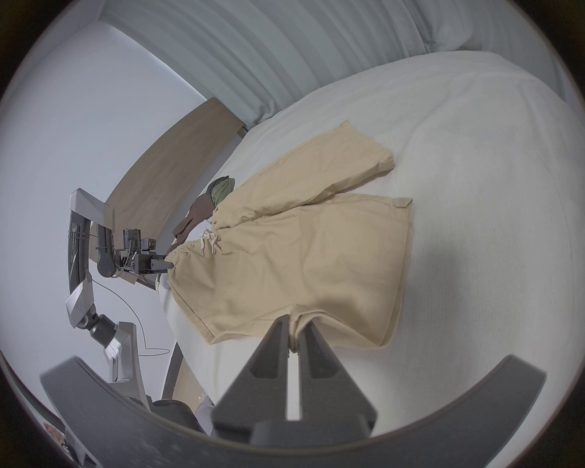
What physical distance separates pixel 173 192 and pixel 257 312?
105.6 cm

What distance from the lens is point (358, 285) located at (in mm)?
134

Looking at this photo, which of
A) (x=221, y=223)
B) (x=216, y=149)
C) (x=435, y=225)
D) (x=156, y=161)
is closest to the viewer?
(x=435, y=225)

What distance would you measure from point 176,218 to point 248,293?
38.56 inches

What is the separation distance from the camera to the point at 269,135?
704 millimetres

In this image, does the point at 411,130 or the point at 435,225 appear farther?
the point at 411,130

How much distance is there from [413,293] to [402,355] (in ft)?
0.172

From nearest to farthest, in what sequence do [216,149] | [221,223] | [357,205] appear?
[357,205] → [221,223] → [216,149]

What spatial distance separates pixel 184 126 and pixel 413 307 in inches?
57.61

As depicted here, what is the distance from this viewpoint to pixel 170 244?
33.49 inches

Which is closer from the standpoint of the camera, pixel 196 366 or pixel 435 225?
pixel 435 225

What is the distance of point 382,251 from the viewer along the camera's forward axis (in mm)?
144

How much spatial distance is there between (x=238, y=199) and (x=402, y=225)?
1.146 feet

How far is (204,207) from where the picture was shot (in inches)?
21.77

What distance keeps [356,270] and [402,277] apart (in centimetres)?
4.4

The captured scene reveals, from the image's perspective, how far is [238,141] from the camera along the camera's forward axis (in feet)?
4.028

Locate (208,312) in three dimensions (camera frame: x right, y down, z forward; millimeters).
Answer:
(-139, 130, 231)

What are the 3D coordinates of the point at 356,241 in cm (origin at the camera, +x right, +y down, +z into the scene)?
(7.0, 0.7, 16.5)

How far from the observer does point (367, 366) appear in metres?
0.101

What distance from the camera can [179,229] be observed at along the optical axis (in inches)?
22.96

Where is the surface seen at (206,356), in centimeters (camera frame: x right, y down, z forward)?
(-15.0, 21.5, 21.6)

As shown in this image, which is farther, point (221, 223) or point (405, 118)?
point (221, 223)

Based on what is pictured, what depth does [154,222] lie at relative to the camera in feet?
2.540
